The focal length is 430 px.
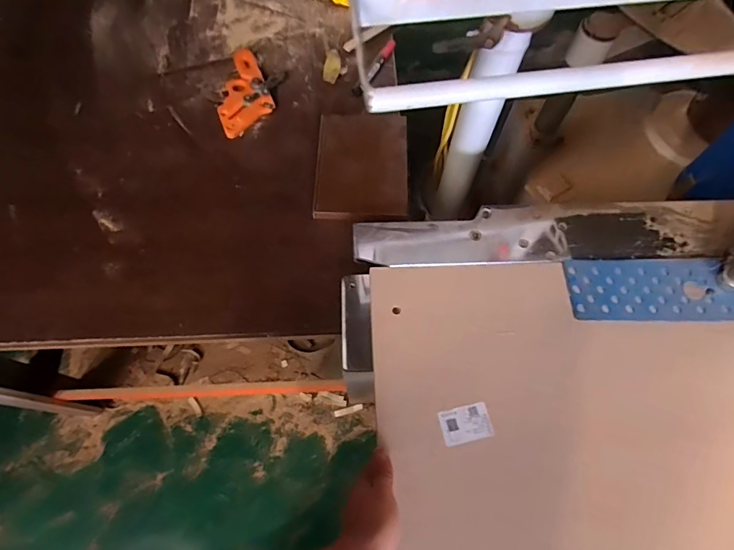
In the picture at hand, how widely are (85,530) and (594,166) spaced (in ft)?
5.593

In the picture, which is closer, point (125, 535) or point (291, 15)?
point (291, 15)

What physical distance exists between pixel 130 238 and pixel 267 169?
0.755 ft

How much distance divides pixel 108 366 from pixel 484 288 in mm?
1279

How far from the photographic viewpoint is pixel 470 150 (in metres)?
0.725

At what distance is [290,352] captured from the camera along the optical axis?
1.439 meters

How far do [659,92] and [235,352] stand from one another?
56.95 inches

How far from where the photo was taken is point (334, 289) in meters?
0.605

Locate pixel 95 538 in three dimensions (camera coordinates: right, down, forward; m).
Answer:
(-0.775, 0.754, 1.238)

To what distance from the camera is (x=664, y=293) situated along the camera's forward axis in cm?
53.3

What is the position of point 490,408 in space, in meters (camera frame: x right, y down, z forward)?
(0.148, 0.160, 0.520)

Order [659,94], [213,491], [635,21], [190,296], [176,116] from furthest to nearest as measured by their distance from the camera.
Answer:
[213,491], [659,94], [635,21], [176,116], [190,296]

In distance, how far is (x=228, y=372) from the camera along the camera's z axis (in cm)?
140.6

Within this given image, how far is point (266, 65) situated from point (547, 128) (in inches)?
26.88

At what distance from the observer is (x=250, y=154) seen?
0.709 metres

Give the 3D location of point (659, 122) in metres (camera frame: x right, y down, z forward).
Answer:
(0.747, -0.390, 1.107)

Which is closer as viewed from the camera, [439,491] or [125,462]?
[439,491]

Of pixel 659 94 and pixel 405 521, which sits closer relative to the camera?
pixel 405 521

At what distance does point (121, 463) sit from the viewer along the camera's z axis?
4.261ft

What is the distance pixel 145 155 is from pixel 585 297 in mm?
683

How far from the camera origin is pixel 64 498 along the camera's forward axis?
1268mm

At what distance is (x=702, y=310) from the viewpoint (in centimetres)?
52.5

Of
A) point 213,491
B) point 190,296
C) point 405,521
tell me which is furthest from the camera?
point 213,491
